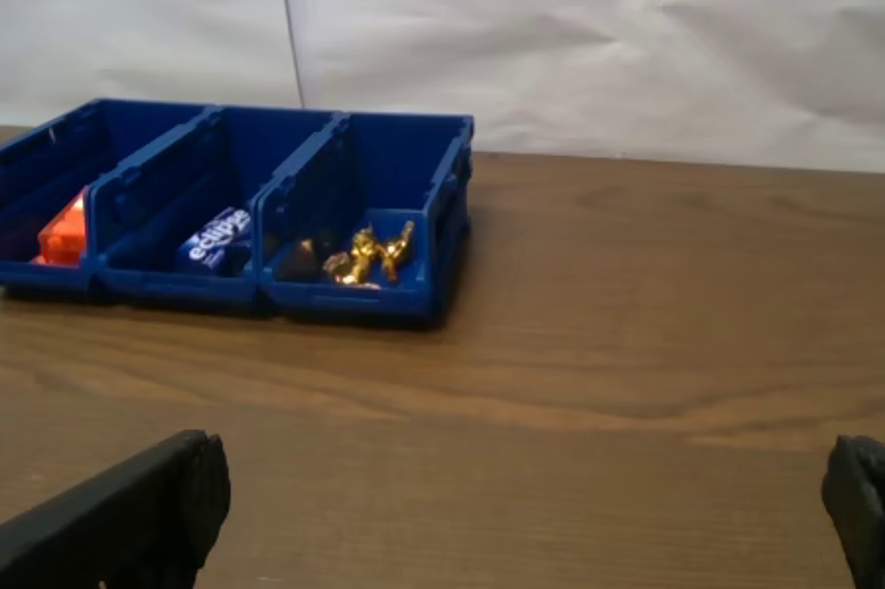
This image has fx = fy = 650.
To line up with the blue tray at (328,172), the gripper must shift left.
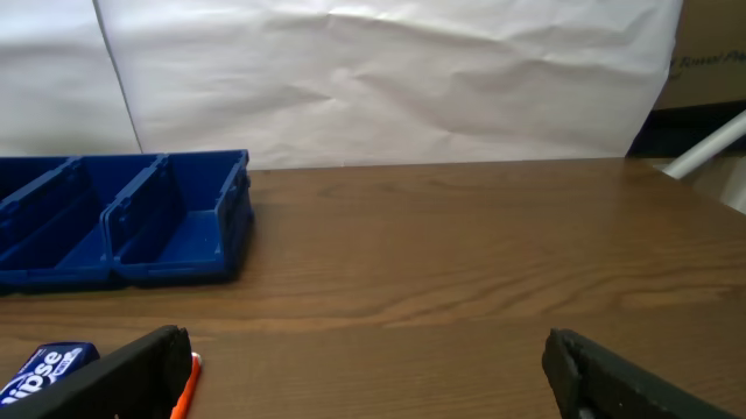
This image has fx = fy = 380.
To line up with the blue packet, the gripper must shift left.
